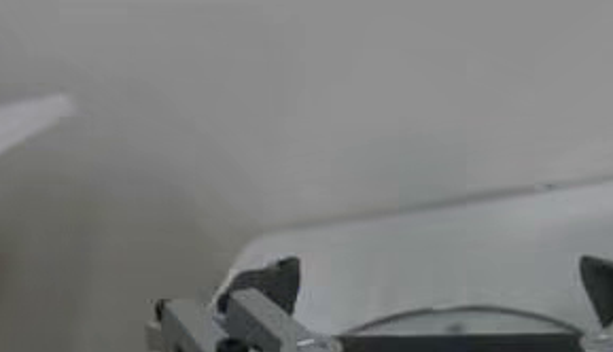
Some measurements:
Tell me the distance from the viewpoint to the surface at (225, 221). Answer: Approximately 80.7 cm.
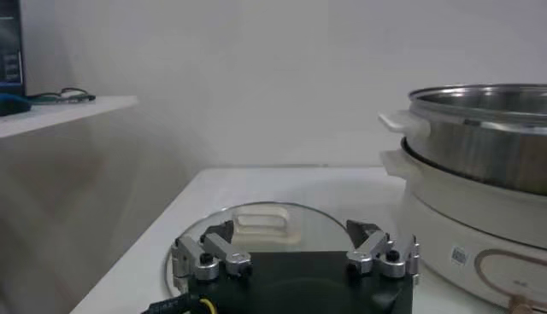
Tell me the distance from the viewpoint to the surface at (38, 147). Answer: Approximately 79.5 cm.
